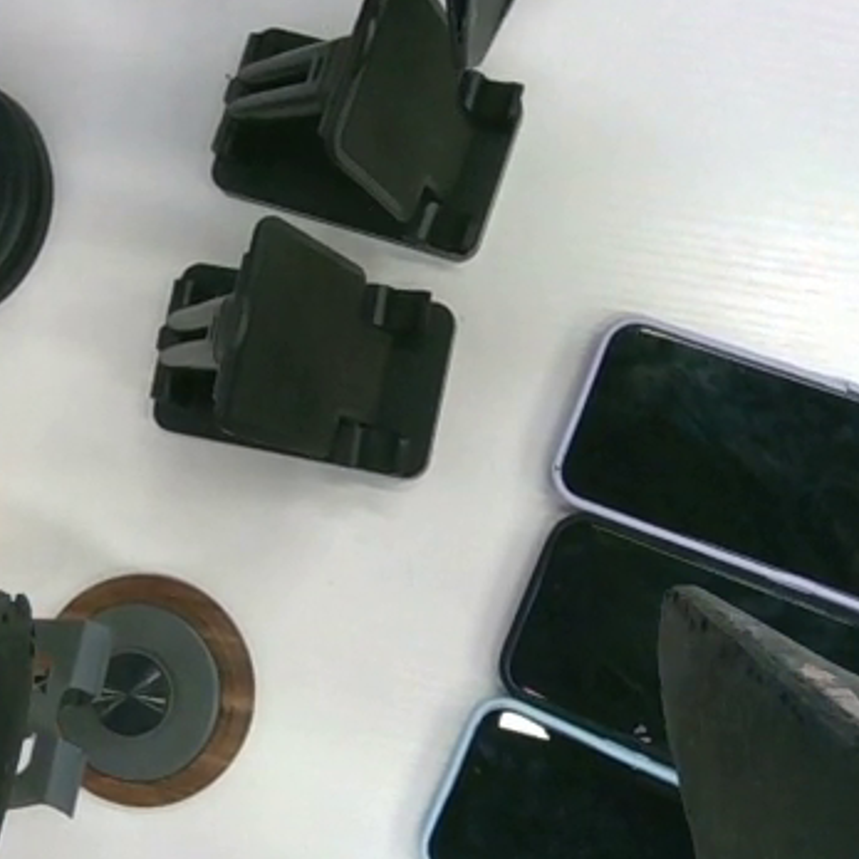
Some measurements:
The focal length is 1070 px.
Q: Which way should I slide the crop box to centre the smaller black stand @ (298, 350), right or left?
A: Left
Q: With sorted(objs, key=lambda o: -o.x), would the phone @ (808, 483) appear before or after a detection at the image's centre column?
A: Before
